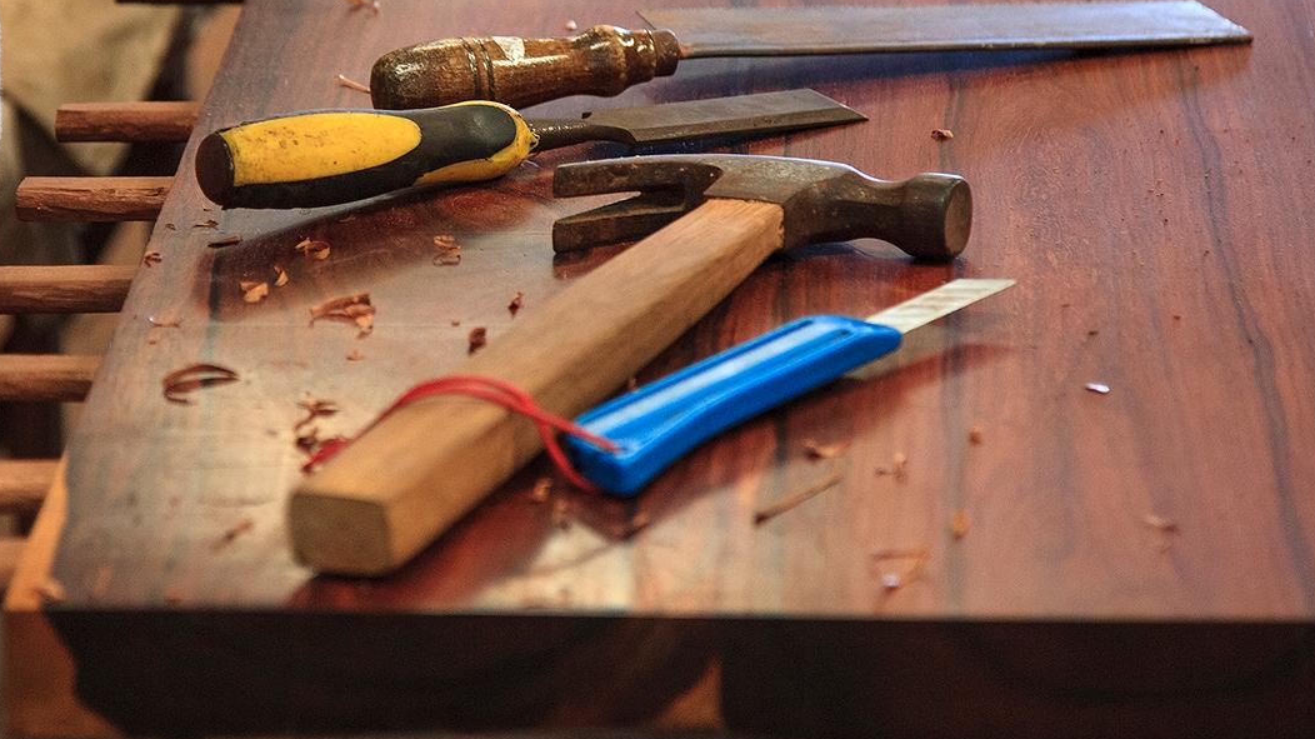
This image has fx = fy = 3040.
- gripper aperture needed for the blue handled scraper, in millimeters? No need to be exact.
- 22 millimeters
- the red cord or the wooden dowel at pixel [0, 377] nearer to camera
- the red cord
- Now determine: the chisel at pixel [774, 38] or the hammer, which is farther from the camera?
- the chisel
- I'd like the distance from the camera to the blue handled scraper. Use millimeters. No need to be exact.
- 958 millimeters
